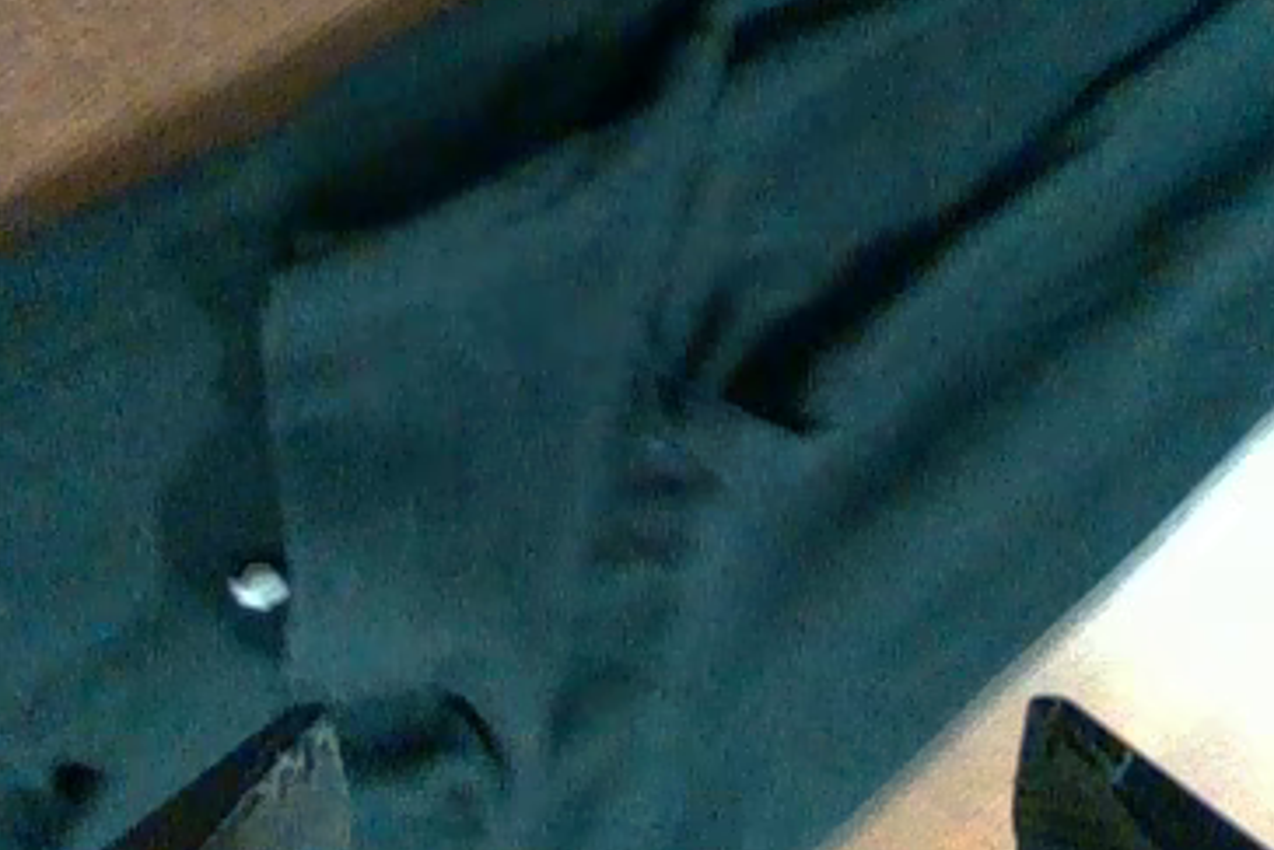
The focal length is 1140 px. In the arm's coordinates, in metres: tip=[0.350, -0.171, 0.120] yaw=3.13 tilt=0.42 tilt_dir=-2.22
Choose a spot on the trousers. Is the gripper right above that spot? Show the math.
Trousers: pixel (621, 358)
Spot straight below the gripper: (523, 478)
Gap right in the image ≈ 0.019 m
Gap up in the image ≈ 0.020 m
Image right, in the arm's axes = (cos(yaw), sin(yaw)) = (cos(3.13), sin(3.13)) = (-1.000, 0.012)
Image up, in the arm's axes = (-sin(yaw), cos(yaw)) = (-0.012, -1.000)
Move = gap right × image right + gap up × image up = 0.019 × (-1.000, 0.012) + 0.020 × (-0.012, -1.000) = (-0.019, -0.020) m
Target = tip + move = (0.350, -0.171) + (-0.019, -0.020) = (0.331, -0.191) m
Distance to move = √((-0.019)² + (-0.020)²) = 0.028 m
Lined up (within 0.02 m)? 0.028 ≥ 0.02, so no
